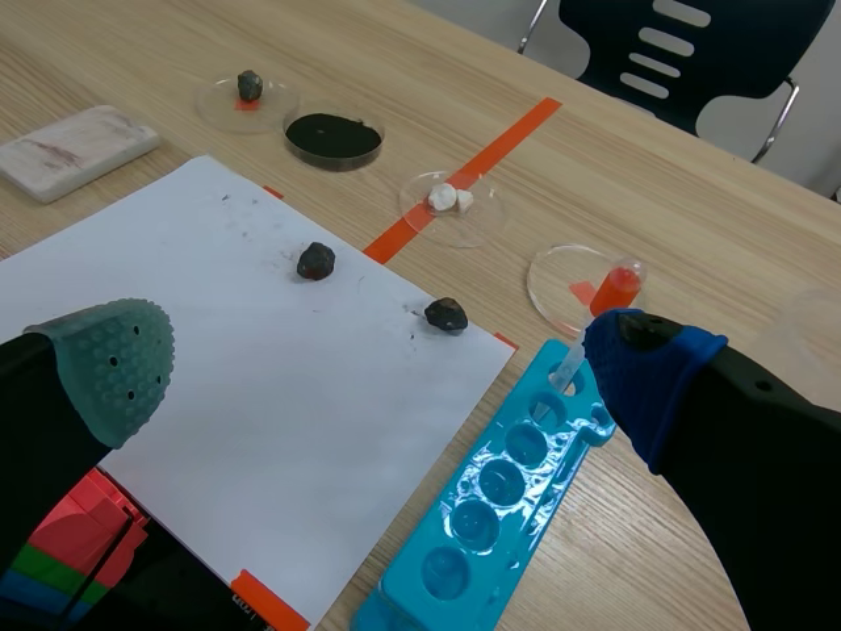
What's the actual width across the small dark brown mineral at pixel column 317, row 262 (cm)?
2.3
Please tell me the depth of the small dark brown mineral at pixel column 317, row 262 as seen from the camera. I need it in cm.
35.3
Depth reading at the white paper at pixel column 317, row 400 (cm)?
30.8
